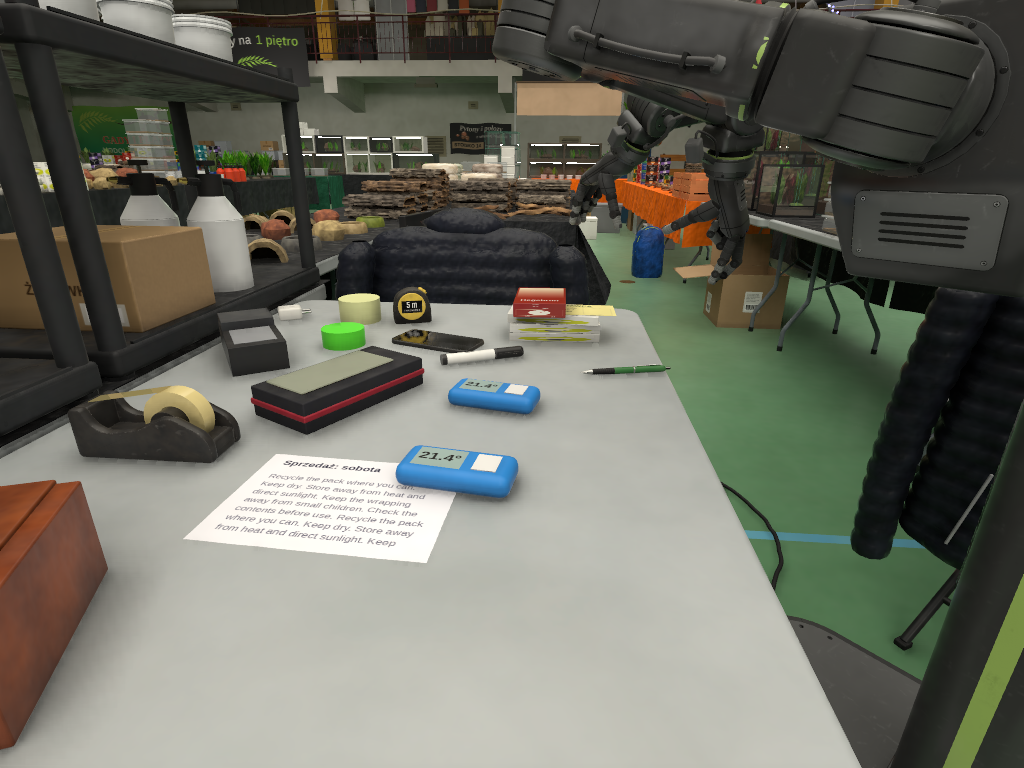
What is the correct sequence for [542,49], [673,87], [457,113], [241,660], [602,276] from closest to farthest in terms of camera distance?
[241,660]
[673,87]
[542,49]
[602,276]
[457,113]

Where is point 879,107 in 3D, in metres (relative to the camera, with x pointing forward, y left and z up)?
(0.402, -0.262, 0.197)

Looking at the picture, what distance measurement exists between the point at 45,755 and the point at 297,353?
2.244ft

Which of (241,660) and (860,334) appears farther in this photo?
(860,334)

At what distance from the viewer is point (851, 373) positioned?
9.892 ft

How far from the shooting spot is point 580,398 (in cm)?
76.1

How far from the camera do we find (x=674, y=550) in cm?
46.4

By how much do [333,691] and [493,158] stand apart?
355.34 inches

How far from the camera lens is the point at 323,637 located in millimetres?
376

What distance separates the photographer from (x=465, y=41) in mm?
17517

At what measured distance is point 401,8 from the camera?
16905mm

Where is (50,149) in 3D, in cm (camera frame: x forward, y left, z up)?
(69.2, 56.7, 28.8)

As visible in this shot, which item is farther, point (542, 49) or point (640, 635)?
point (542, 49)

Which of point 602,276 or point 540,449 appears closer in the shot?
point 540,449

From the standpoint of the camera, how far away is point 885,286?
3.43 metres

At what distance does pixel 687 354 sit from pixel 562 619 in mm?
3083

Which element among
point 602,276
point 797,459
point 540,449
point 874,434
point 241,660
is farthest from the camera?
point 602,276

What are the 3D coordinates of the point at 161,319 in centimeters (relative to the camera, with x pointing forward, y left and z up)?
(90.8, 56.5, 10.4)

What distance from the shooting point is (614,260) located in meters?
6.46

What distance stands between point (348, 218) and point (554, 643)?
10.150 ft

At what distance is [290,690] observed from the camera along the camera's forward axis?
33.8cm

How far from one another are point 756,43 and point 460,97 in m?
21.32

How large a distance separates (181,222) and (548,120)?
15303 millimetres
